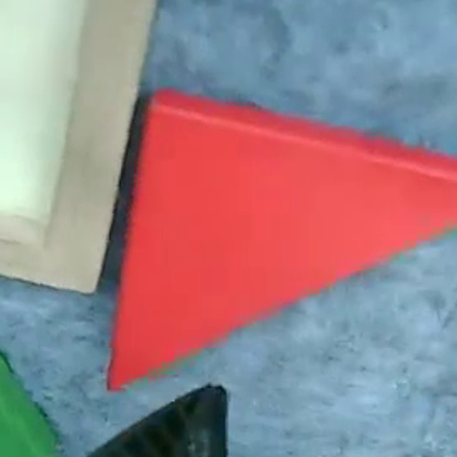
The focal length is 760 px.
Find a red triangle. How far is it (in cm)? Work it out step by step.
Pixel: (256, 217)
Edges: (227, 102), (317, 290)
Size in pixels = √((317 - 227)² + (290 - 102)²) = 208 px
True size ≈ 4.1 cm
Distance = focal length × true size / size in pixels = 760 × 4.1 / 208 = 15.0 cm
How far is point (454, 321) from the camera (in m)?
0.166
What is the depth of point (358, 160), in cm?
13.3
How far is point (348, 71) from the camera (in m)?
0.133
